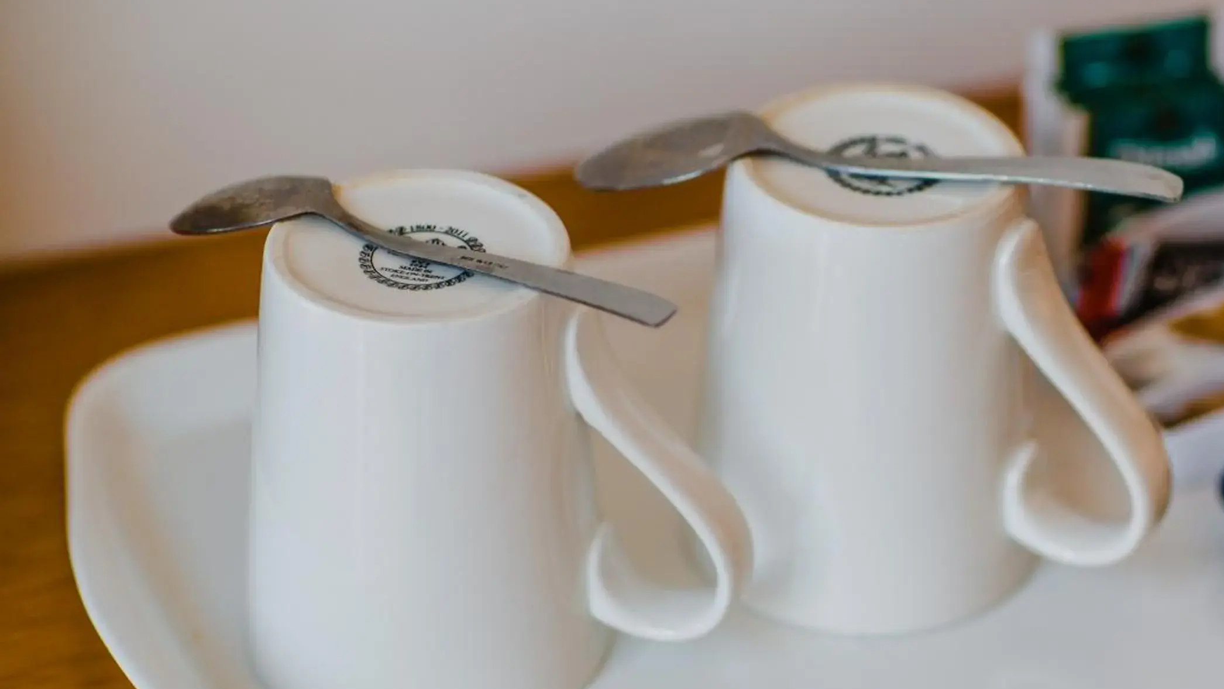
What is the true length of the stainless steel spoon seen at (757, 137), not its size in pixels? Measure in millimeters. Number only.
Answer: 116
